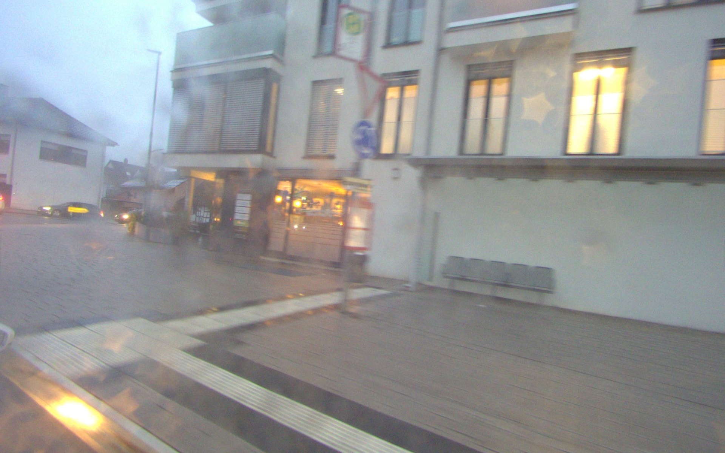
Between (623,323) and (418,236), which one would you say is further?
(418,236)

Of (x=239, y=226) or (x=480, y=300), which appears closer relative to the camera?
(x=480, y=300)

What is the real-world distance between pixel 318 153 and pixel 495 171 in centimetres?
593

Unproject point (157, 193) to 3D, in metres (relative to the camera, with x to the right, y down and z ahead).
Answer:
(-9.30, -1.87, 16.78)

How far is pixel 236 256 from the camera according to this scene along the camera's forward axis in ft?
43.0

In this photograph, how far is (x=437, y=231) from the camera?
10.0m

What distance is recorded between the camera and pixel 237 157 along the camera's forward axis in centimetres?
1258

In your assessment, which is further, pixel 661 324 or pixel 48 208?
pixel 48 208

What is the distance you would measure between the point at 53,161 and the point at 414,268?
132 feet

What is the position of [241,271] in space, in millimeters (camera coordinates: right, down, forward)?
(-3027, 826, 9173)

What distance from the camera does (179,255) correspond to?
443 inches

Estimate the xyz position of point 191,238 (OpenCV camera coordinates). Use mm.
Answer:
(-6611, 78, 14257)

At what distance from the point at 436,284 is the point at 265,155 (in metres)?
6.72

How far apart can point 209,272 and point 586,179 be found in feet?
26.4

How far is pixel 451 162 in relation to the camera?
8.04 metres

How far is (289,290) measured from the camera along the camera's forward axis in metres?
7.25

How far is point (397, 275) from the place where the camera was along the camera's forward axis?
10.5 m

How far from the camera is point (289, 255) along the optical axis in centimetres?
1238

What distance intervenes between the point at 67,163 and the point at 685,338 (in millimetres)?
46151

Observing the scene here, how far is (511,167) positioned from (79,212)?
103 ft

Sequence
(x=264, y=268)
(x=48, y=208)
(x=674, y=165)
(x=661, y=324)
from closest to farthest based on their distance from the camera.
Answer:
(x=674, y=165)
(x=661, y=324)
(x=264, y=268)
(x=48, y=208)

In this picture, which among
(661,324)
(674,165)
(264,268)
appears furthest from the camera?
(264,268)

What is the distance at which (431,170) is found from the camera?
28.4 ft
